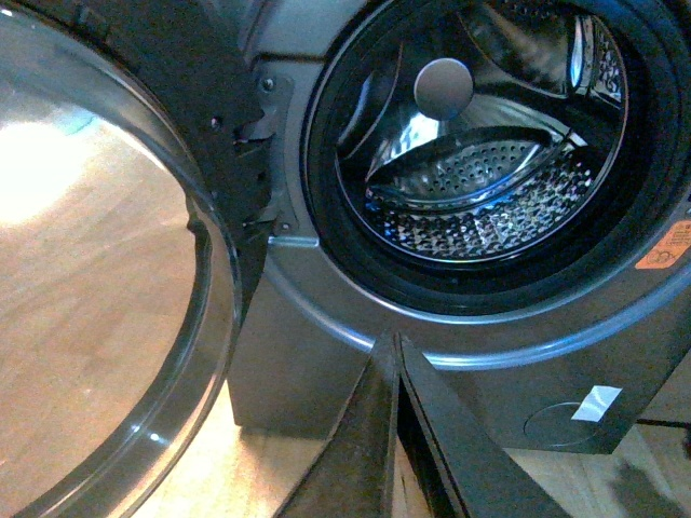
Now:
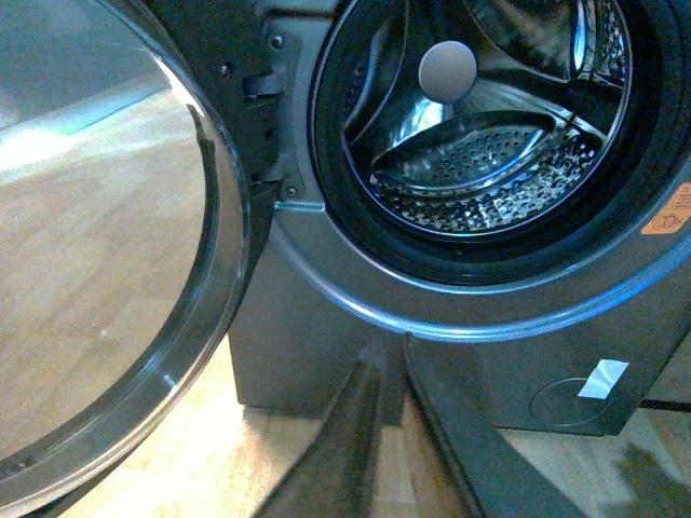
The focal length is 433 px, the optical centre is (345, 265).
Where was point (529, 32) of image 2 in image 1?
[523, 49]
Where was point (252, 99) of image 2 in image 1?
[243, 144]
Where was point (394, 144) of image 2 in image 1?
[390, 158]
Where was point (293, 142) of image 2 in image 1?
[285, 181]
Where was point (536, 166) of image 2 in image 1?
[531, 181]
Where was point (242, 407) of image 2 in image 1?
[239, 428]
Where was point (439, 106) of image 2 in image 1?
[435, 122]
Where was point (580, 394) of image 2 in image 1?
[574, 417]
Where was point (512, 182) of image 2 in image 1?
[508, 197]
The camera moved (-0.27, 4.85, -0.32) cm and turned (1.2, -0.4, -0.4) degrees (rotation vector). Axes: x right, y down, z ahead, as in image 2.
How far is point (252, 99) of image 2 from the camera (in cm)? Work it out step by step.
In image 1: (243, 144)
Lens distortion: small
Without the rotation = (243, 144) rotated by (-1.2, 0.4, 0.4) degrees = (248, 153)
Shift in y = 153 - 99 = 54 px
Pixels from centre = 153 - 265 = -112 px
Depth = (focal length · move down - pixels from centre · move ahead) / shift = (433 · 4.85 - (-112) · (-0.32)) / 54 = (2100.05 - 35.84) / 54 = 2064.21 / 54 = 38.2 cm
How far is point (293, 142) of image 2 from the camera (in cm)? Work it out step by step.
In image 1: (285, 181)
Lens distortion: small
Without the rotation = (285, 181) rotated by (-1.2, 0.4, 0.4) degrees = (289, 190)
Shift in y = 190 - 142 = 48 px
Pixels from centre = 190 - 265 = -75 px
Depth = (focal length · move down - pixels from centre · move ahead) / shift = (433 · 4.85 - (-75) · (-0.32)) / 48 = (2100.05 - 24) / 48 = 2076.05 / 48 = 43.3 cm
